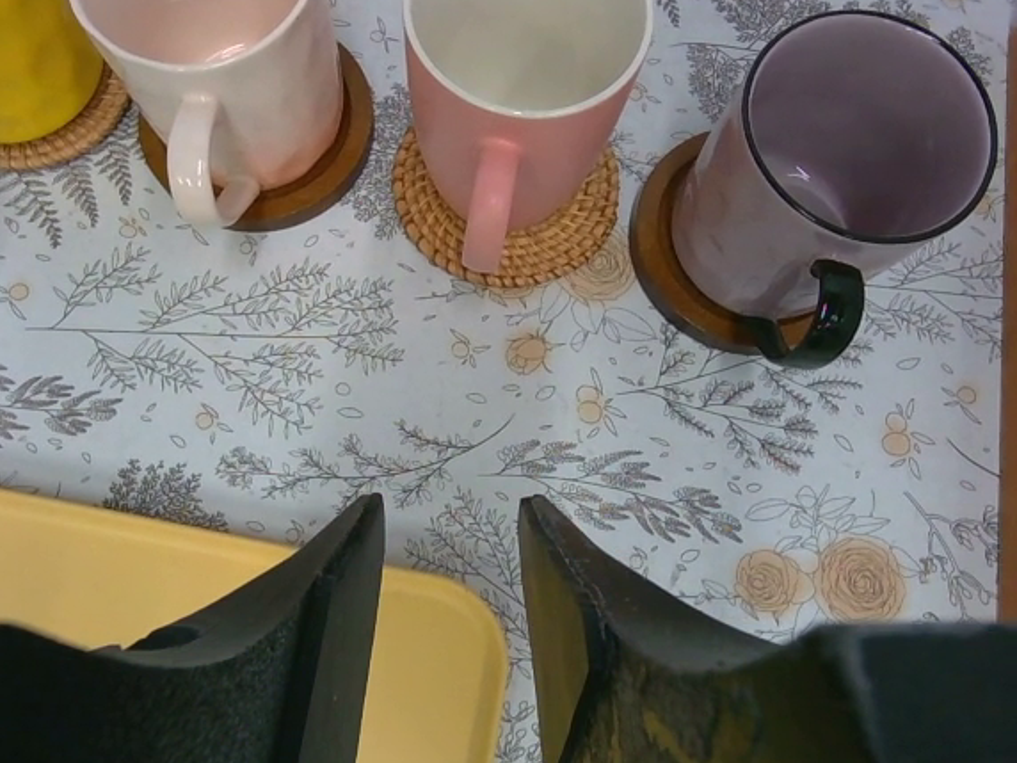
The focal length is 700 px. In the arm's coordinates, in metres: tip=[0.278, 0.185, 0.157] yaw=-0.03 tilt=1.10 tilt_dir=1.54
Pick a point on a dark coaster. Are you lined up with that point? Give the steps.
Dark coaster: pixel (324, 160)
Going straight down, the gripper lands at: (453, 548)
Gap right in the picture ≈ -0.059 m
Gap up in the picture ≈ 0.172 m
Picture right, in the arm's axes = (cos(yaw), sin(yaw)) = (cos(-0.03), sin(-0.03)) = (1.000, -0.030)
Picture up, in the arm's axes = (-sin(yaw), cos(yaw)) = (0.030, 1.000)
Move = gap right × picture right + gap up × picture up = -0.059 × (1.000, -0.030) + 0.172 × (0.030, 1.000) = (-0.054, 0.174) m
Target = tip + move = (0.278, 0.185) + (-0.054, 0.174) = (0.224, 0.359) m
Length of the move = √((-0.054)² + 0.174²) = 0.182 m
Lined up (within 0.02 m)? 0.182 ≥ 0.02, so no
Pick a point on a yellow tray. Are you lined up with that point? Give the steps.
Yellow tray: pixel (57, 541)
Going straight down, the gripper lands at: (453, 548)
Gap right in the picture ≈ -0.165 m
Gap up in the picture ≈ 0.002 m
Picture right, in the arm's axes = (cos(yaw), sin(yaw)) = (cos(-0.03), sin(-0.03)) = (1.000, -0.030)
Picture up, in the arm's axes = (-sin(yaw), cos(yaw)) = (0.030, 1.000)
Move = gap right × picture right + gap up × picture up = -0.165 × (1.000, -0.030) + 0.002 × (0.030, 1.000) = (-0.165, 0.007) m
Target = tip + move = (0.278, 0.185) + (-0.165, 0.007) = (0.113, 0.192) m
Length of the move = √((-0.165)² + 0.007²) = 0.165 m
Lined up (within 0.02 m)? 0.165 ≥ 0.02, so no
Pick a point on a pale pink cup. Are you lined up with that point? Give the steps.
Pale pink cup: pixel (217, 79)
Going straight down, the gripper lands at: (453, 548)
Gap right in the picture ≈ -0.081 m
Gap up in the picture ≈ 0.153 m
Picture right, in the arm's axes = (cos(yaw), sin(yaw)) = (cos(-0.03), sin(-0.03)) = (1.000, -0.030)
Picture up, in the arm's axes = (-sin(yaw), cos(yaw)) = (0.030, 1.000)
Move = gap right × picture right + gap up × picture up = -0.081 × (1.000, -0.030) + 0.153 × (0.030, 1.000) = (-0.076, 0.155) m
Target = tip + move = (0.278, 0.185) + (-0.076, 0.155) = (0.202, 0.340) m
Length of the move = √((-0.076)² + 0.155²) = 0.173 m
Lined up (within 0.02 m)? 0.173 ≥ 0.02, so no
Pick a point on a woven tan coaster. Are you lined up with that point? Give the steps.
Woven tan coaster: pixel (54, 152)
Going straight down, the gripper lands at: (453, 548)
Gap right in the picture ≈ -0.186 m
Gap up in the picture ≈ 0.180 m
Picture right, in the arm's axes = (cos(yaw), sin(yaw)) = (cos(-0.03), sin(-0.03)) = (1.000, -0.030)
Picture up, in the arm's axes = (-sin(yaw), cos(yaw)) = (0.030, 1.000)
Move = gap right × picture right + gap up × picture up = -0.186 × (1.000, -0.030) + 0.180 × (0.030, 1.000) = (-0.181, 0.186) m
Target = tip + move = (0.278, 0.185) + (-0.181, 0.186) = (0.097, 0.371) m
Length of the move = √((-0.181)² + 0.186²) = 0.260 m
Lined up (within 0.02 m)? 0.260 ≥ 0.02, so no
